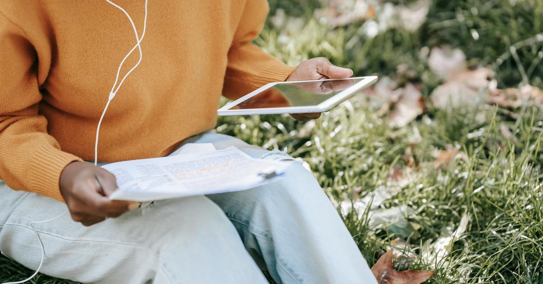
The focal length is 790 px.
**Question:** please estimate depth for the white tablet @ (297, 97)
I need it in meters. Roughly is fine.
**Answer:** 1.27 meters

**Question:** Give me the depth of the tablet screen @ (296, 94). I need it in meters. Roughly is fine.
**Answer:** 1.29 meters

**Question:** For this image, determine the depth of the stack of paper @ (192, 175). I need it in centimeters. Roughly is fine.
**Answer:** 113 centimeters

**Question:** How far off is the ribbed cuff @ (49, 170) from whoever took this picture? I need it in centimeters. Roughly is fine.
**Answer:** 115 centimeters

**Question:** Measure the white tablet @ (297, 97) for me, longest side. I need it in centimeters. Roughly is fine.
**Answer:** 26 centimeters

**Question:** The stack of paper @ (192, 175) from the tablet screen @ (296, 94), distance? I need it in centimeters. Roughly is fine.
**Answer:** 26 centimeters

